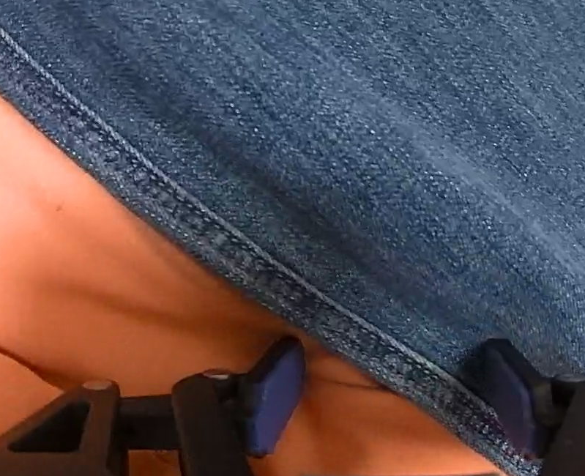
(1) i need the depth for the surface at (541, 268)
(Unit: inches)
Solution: Close to 6.3 in.
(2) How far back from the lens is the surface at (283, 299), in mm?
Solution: 150 mm from the camera.
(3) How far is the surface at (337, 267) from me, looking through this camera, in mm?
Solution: Roughly 152 mm from the viewpoint.
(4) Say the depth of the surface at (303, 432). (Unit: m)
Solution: Estimated at 0.162 m.
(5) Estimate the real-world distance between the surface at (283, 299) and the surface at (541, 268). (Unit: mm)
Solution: The distance is about 81 mm.
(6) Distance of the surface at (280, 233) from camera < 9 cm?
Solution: No.
